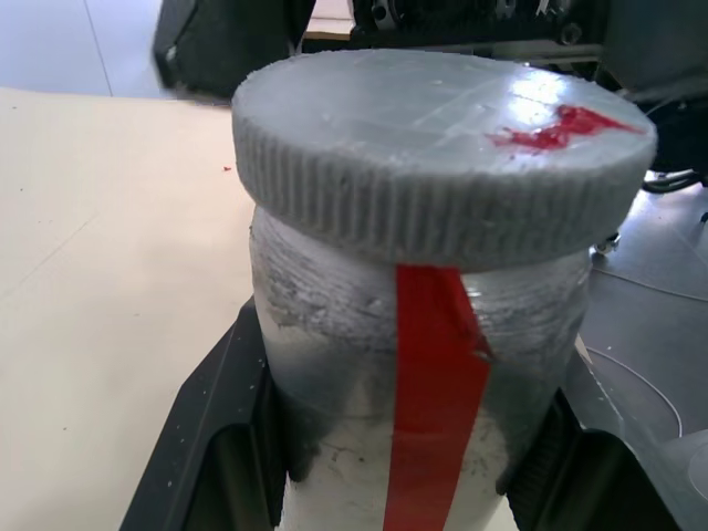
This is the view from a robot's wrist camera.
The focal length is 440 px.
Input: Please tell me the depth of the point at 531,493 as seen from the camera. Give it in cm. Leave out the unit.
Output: 6.5
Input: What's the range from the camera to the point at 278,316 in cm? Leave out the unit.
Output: 5.7
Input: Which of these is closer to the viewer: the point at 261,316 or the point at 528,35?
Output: point at 261,316
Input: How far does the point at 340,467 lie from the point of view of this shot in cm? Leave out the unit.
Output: 6.3
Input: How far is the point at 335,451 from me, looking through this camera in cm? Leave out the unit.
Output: 6.1
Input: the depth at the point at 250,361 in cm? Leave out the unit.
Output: 6.5
